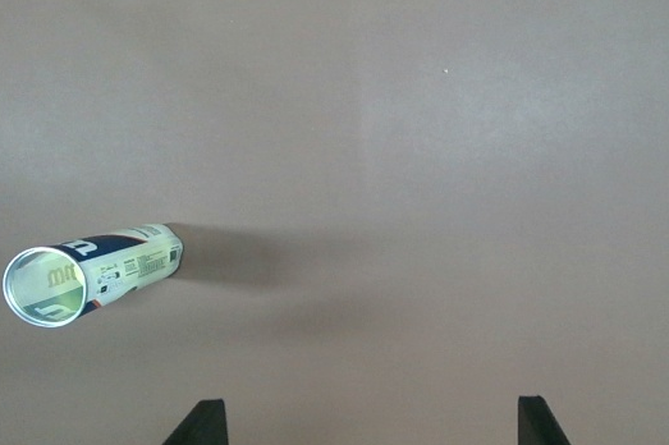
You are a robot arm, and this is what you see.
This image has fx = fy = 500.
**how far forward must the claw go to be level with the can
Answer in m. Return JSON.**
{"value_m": 0.299}

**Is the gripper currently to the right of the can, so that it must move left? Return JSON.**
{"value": true}

